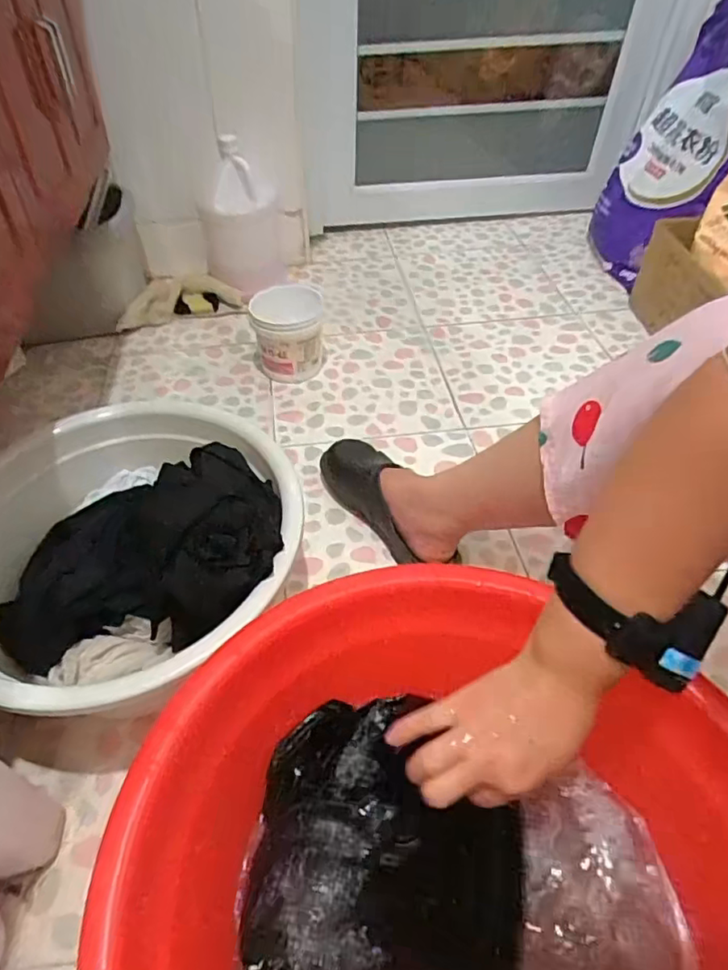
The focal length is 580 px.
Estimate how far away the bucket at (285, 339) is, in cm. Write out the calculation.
Edges: (285, 283), (285, 383)
Physical size: about 16.9 cm
Size in the image = 383 - 283 = 100 px
Depth = focal length * physical size / size in the image = 580 * 16.9 / 100 = 98.0 cm
